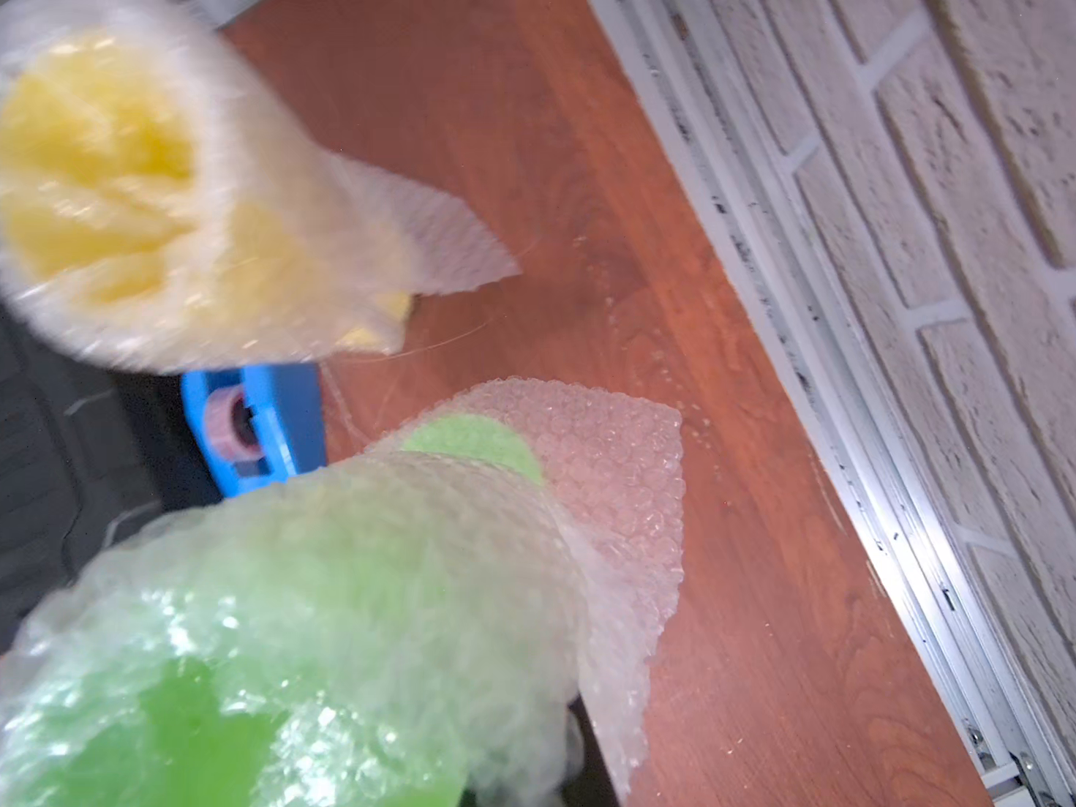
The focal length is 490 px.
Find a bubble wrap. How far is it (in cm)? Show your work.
Pixel: (156, 287)
Edges: (101, 364), (280, 104)
Apparent size = sqrt((280 - 101)**2 + (364 - 104)**2) = 316 px
Physical size ~ 9.6 cm
Depth = focal length * physical size / apparent size = 490 * 9.6 / 316 = 14.9 cm
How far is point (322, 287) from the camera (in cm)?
18.9
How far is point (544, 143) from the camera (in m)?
0.311
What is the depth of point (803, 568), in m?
0.316
